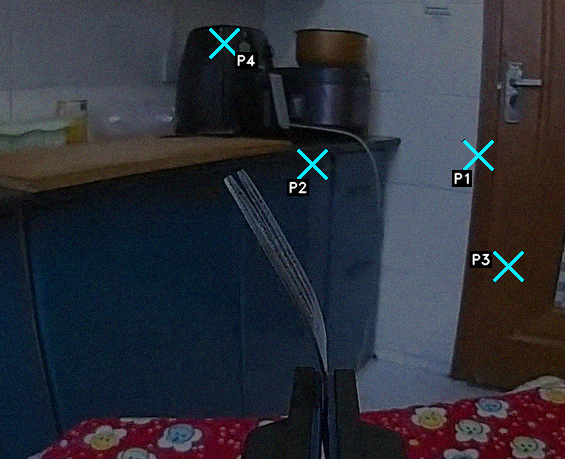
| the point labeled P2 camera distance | 1.21 metres |
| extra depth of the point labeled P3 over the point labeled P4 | 0.27 metres |
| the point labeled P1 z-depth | 1.45 metres |
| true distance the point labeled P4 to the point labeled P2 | 0.37 metres |
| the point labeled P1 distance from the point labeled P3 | 0.35 metres |
